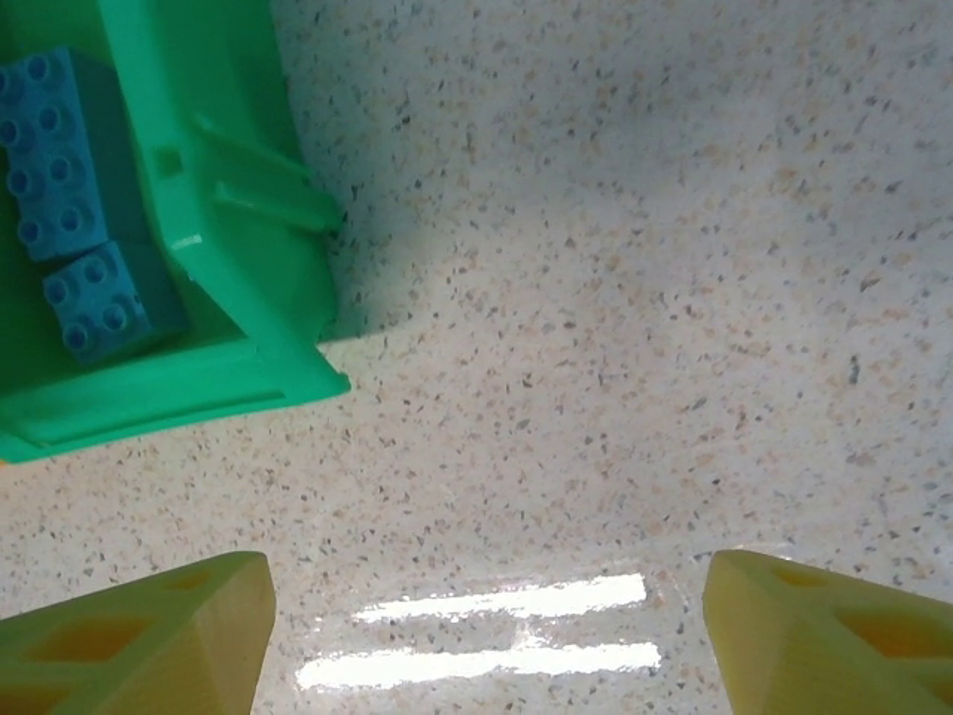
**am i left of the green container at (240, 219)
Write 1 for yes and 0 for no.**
0

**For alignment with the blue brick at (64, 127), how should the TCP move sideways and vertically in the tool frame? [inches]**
Left: 5.3 inches, then up: 2.3 inches

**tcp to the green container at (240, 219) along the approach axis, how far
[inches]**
2.5 inches

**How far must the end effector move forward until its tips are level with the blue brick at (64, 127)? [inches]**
5.1 inches

